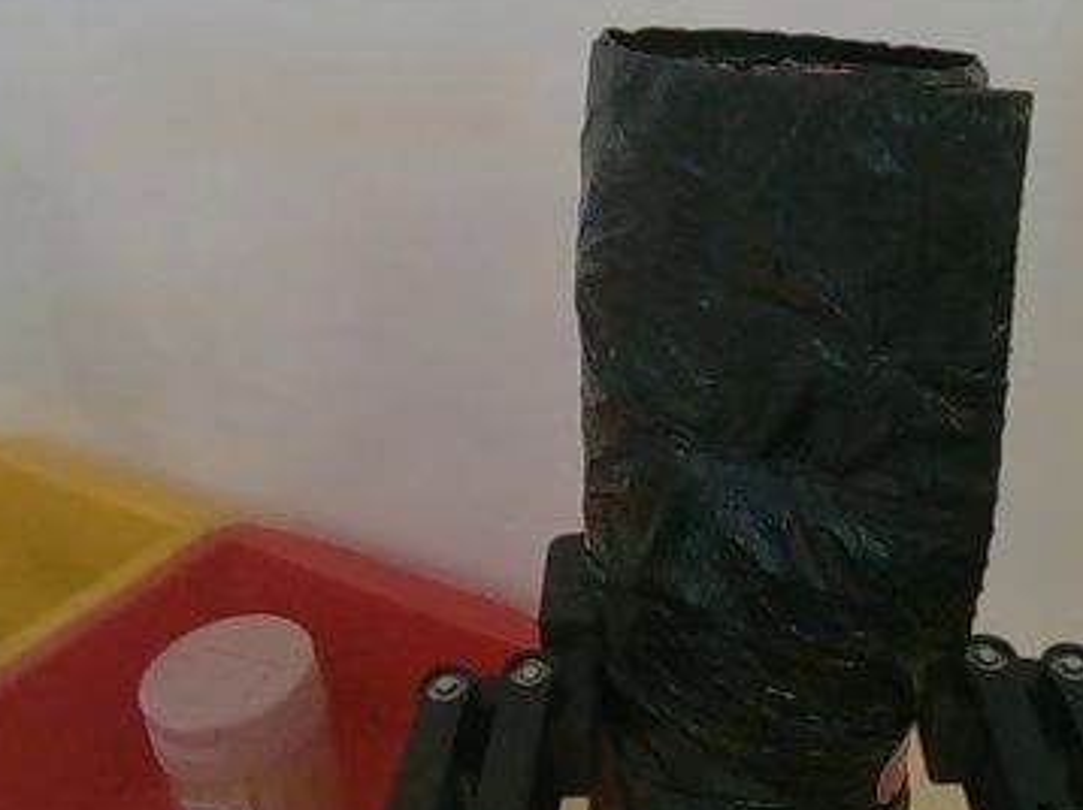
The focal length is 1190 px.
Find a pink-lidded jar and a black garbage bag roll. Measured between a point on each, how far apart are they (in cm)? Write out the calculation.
Pink-lidded jar: pixel (231, 696), depth: about 34.2 cm
Black garbage bag roll: pixel (803, 197), depth: about 12.4 cm
Offset in the image plane: about 19.1 cm
Depth offset = 34.2 - 12.4 = 21.8 cm
Total distance = sqrt(offset in the image plane^2 + depth offset^2) = sqrt(19.1^2 + 21.8^2) = 29.0 cm
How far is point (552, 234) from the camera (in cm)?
35.5
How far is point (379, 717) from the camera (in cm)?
42.5
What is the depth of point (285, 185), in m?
0.40
